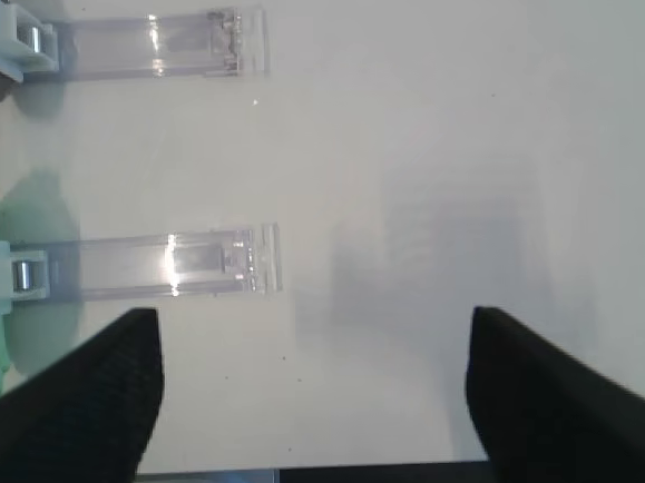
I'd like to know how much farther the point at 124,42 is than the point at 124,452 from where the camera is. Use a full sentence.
Seen from the camera, the point at 124,42 lies further off than the point at 124,452 by about 21.1 centimeters.
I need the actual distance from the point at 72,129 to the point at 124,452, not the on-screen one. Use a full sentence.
A straight line from the point at 72,129 to the point at 124,452 would be 25.6 centimeters long.
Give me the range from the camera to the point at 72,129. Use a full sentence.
The photo places the point at 72,129 at a depth of 31.0 centimeters.
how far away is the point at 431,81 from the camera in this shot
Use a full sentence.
The estimated depth of the point at 431,81 from the camera is 31.6 centimeters.
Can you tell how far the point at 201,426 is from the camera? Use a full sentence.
The scene depth at the point at 201,426 is 30.6 centimeters.
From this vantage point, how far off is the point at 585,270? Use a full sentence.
The point at 585,270 sits 31.4 centimeters from the camera.
